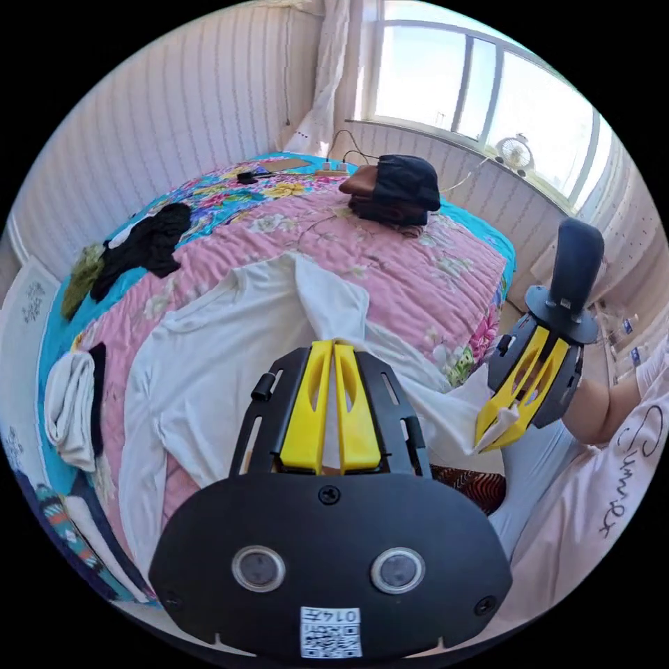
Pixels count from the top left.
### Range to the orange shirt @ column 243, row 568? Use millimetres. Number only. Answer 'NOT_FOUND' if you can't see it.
NOT_FOUND

### For this image, determine the depth of point column 220, row 237. Use millimetres. Number only.
612

### Is there a white shirt in view?
yes

